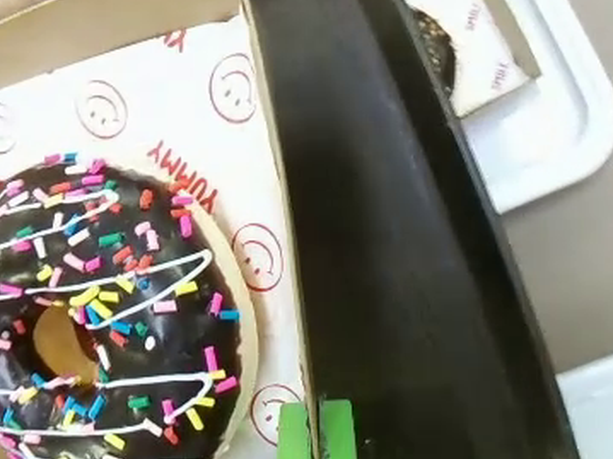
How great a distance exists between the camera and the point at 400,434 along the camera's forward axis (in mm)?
218

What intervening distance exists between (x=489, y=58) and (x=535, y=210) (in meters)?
0.104

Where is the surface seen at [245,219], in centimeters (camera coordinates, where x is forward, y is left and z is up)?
(16.2, 1.6, 0.3)

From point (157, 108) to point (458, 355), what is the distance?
0.129 m

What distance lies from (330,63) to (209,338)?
0.121 m

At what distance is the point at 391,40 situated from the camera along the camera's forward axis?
200mm

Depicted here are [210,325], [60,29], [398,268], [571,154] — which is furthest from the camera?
[571,154]

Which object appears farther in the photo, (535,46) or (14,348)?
(535,46)

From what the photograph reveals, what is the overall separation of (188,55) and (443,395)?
5.60 inches

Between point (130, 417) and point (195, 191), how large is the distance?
0.062m

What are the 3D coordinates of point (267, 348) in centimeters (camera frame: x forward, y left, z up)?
(16.5, 1.1, -3.2)

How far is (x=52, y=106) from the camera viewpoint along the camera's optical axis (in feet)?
0.598

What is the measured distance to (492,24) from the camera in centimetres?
38.3

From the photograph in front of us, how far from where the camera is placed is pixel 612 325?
0.368m

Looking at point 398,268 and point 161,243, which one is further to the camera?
point 398,268

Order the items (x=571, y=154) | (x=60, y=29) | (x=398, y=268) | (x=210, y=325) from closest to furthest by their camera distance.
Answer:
(x=210, y=325)
(x=60, y=29)
(x=398, y=268)
(x=571, y=154)

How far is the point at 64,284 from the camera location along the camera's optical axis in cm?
14.8

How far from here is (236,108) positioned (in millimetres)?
164

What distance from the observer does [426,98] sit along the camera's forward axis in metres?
0.192

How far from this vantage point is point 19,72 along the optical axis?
18.3cm

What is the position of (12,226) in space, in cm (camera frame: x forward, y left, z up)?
(15.1, 7.8, 0.1)

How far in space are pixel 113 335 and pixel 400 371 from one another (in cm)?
11.2

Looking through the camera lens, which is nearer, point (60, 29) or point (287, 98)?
point (60, 29)
